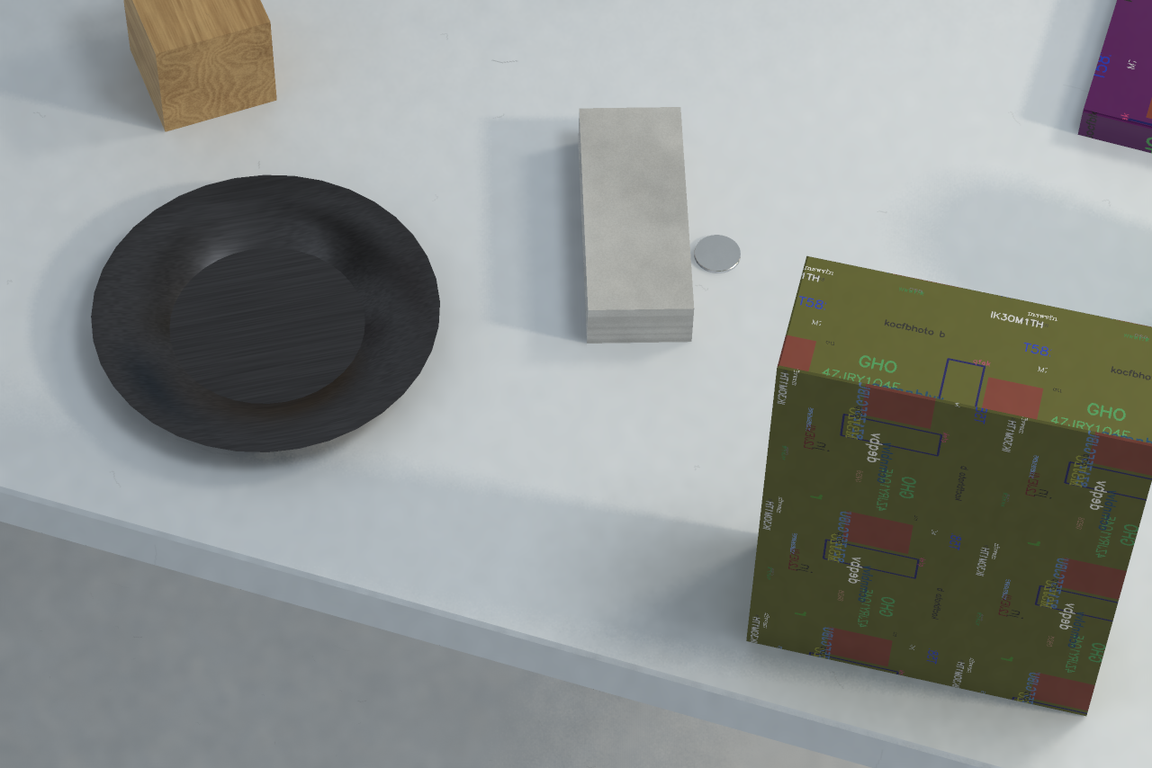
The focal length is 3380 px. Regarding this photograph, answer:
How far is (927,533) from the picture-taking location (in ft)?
4.667

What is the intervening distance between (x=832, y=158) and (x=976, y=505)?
0.340 m

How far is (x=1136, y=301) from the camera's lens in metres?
1.644

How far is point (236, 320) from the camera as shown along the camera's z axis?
5.322 ft

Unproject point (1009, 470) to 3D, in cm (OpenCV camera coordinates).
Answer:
(17.6, 3.5, 137.3)

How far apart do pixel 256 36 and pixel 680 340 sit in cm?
26.0

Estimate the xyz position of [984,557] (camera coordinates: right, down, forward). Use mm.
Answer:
(172, 73, 1426)

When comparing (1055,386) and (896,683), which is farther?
(896,683)

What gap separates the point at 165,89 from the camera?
1.671 m

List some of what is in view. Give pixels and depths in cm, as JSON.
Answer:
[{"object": "coin", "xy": [717, 254], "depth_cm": 165.4}, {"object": "block", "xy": [634, 226], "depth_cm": 163.2}]

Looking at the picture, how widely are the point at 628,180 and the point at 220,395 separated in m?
0.226

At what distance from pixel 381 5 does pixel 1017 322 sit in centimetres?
50.0

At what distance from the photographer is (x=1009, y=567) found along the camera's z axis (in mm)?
1428

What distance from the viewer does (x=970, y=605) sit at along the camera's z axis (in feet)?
4.783

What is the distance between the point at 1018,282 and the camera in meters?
1.649

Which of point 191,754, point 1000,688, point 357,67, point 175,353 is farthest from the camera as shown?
point 191,754

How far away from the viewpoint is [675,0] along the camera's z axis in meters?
1.754

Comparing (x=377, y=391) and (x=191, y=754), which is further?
(x=191, y=754)
